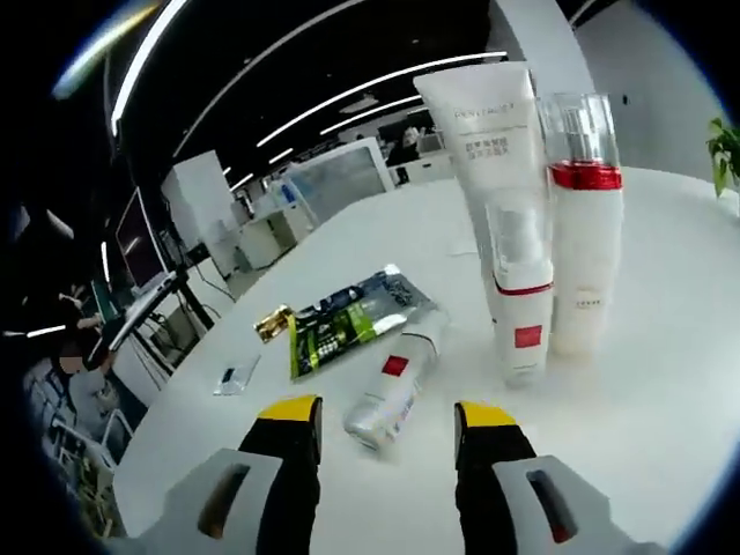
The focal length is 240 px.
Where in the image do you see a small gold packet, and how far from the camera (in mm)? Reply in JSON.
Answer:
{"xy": [274, 322], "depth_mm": 320}

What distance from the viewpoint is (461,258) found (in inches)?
11.77

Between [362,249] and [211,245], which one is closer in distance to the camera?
[362,249]

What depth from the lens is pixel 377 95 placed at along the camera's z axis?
14.404ft

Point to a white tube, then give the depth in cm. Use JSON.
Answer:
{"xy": [483, 162], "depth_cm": 9.8}

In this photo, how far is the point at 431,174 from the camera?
1900 mm

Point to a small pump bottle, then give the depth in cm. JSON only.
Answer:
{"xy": [522, 294], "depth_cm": 9.9}

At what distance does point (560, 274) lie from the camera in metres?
0.110

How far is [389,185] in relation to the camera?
992mm

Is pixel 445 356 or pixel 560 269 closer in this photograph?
pixel 560 269

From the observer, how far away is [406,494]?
0.339ft

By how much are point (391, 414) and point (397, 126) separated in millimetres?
5627

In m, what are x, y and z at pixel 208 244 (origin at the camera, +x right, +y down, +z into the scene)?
(-3.075, -0.799, 3.398)

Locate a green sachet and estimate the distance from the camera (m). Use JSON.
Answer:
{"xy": [341, 324], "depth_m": 0.260}

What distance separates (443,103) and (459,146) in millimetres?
24

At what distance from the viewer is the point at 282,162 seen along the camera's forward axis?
475.6 cm

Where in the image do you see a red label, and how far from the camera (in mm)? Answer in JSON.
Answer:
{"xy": [396, 364], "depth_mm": 155}

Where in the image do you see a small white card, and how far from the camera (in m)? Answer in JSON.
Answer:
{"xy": [238, 374], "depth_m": 0.247}

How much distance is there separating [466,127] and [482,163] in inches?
0.77

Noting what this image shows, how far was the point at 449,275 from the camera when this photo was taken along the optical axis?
0.277 m

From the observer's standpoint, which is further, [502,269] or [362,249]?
[362,249]

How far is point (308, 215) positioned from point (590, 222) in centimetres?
114.2

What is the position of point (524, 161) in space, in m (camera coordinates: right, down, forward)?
(0.067, -0.062, 0.091)
